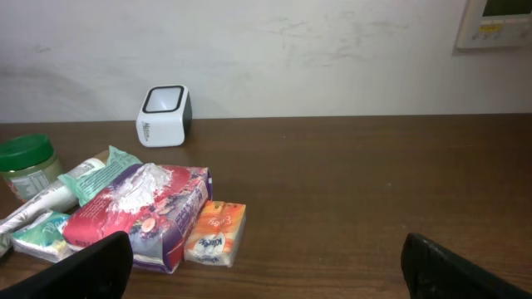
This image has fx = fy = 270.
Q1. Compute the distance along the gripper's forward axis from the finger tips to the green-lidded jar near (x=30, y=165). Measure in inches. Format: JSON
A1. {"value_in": 9.8}

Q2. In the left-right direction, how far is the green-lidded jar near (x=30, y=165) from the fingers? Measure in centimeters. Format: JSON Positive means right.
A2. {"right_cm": -32.2}

